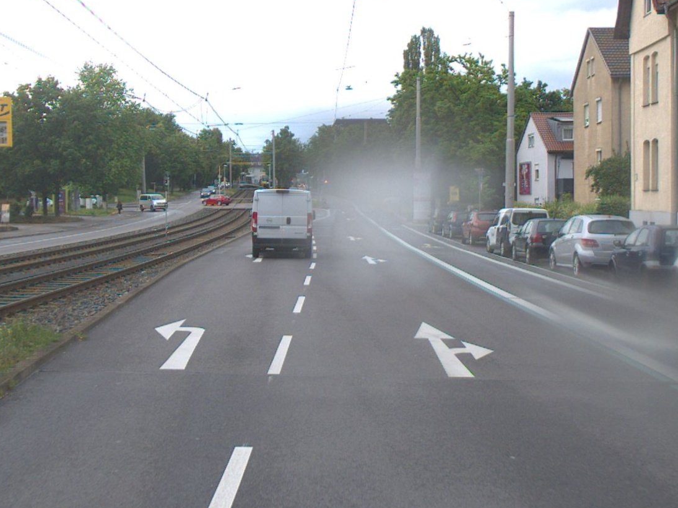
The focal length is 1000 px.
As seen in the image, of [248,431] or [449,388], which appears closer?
[248,431]

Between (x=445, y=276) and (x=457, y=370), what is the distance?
1478 cm

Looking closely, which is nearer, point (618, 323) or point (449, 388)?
point (449, 388)

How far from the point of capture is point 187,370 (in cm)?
981

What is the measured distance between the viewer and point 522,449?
6897mm

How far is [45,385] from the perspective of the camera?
347 inches

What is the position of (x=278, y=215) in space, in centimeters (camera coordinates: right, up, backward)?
(-199, 122, -3260)

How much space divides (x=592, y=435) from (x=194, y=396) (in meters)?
3.29

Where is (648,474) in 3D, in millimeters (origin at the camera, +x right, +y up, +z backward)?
(1885, -1278, -6172)

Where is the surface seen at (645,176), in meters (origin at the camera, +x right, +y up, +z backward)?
(12.15, 2.93, -39.81)

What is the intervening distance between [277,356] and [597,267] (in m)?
17.1

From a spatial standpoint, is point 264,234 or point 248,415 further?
point 264,234

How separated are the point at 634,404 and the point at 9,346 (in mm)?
6032

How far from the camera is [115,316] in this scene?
14.7m

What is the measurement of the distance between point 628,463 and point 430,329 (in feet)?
23.4

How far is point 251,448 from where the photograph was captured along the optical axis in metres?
6.78

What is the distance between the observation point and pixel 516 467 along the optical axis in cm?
633

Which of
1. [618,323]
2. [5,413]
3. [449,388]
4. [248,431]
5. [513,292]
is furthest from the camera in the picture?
[513,292]

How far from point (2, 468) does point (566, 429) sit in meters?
3.96

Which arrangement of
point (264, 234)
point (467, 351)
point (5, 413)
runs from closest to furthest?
point (5, 413) < point (467, 351) < point (264, 234)

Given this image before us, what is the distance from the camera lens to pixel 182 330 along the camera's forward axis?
13.2 meters

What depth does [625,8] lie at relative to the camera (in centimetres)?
4055

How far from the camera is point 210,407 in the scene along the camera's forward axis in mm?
8082
